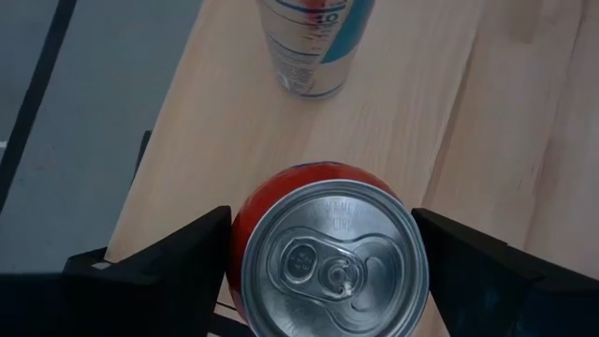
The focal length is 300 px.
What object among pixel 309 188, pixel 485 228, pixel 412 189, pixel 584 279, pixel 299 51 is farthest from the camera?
pixel 485 228

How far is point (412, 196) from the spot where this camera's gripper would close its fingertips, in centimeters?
11.6

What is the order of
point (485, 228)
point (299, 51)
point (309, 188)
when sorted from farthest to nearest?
1. point (485, 228)
2. point (299, 51)
3. point (309, 188)

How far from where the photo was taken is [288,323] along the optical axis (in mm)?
86

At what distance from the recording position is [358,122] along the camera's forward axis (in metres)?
0.210

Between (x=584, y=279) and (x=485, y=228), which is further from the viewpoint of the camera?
(x=485, y=228)

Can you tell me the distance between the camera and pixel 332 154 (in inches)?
8.21

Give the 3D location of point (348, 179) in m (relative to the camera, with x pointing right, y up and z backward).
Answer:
(0.014, -0.002, -0.090)

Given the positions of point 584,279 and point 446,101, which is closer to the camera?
point 584,279

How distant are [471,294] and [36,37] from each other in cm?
174.4

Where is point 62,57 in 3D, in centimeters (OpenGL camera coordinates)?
(-99.3, 47.4, -124.3)

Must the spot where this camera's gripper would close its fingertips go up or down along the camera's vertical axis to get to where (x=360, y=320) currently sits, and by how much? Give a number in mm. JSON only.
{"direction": "down", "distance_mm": 24}

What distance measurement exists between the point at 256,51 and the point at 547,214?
0.369 m

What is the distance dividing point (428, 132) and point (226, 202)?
0.147 metres

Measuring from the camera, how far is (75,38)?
1247mm

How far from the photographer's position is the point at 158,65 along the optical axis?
122.8 cm

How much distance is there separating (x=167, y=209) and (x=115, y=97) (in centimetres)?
125.8

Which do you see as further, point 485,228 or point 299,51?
point 485,228

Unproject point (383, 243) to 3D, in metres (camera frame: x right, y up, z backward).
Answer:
(0.024, -0.021, -0.089)

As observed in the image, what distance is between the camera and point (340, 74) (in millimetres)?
174

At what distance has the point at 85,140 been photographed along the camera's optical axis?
121.4cm

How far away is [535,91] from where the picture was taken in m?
0.358

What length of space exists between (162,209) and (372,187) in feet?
0.548

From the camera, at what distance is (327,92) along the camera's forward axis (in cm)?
19.4

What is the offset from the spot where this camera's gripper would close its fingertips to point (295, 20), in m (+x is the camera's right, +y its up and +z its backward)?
(-0.012, 0.075, -0.002)

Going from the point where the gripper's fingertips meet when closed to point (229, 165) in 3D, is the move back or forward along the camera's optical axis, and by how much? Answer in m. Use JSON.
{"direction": "forward", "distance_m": 0.100}
